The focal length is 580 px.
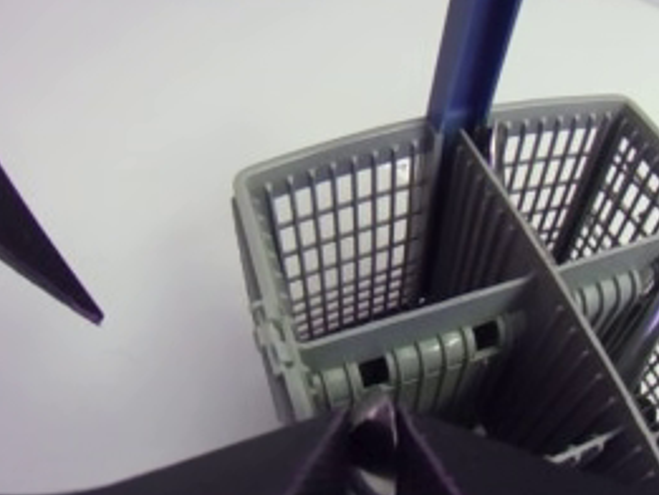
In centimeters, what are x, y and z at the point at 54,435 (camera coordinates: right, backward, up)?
(-13.3, -24.2, -8.8)

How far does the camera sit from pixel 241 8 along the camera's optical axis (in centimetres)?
46.9

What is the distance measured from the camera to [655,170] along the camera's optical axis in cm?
18.4

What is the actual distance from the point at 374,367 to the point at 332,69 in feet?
0.976

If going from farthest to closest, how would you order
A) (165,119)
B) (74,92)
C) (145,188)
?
(74,92) > (165,119) > (145,188)

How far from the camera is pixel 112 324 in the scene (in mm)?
279

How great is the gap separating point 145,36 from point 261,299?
1.274ft

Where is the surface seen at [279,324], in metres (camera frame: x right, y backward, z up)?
(-0.012, -0.138, -0.018)

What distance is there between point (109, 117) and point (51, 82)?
91 mm

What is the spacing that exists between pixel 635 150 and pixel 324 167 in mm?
119

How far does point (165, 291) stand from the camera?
290 millimetres

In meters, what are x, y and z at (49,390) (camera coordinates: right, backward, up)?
(-0.141, -0.257, -0.069)

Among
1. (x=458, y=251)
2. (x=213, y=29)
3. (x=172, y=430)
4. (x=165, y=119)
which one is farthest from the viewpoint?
(x=213, y=29)

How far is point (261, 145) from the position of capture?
1.166 feet

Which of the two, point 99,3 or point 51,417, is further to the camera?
point 99,3

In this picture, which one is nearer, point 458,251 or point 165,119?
point 458,251

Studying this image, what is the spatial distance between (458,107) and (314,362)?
9.1 centimetres

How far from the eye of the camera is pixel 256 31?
44.3 centimetres

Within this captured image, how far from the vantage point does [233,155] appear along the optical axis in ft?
1.151

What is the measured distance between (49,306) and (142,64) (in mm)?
222

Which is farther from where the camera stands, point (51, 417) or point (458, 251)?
point (51, 417)

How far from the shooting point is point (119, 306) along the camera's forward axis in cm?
28.6

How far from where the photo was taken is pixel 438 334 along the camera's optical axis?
0.156 meters
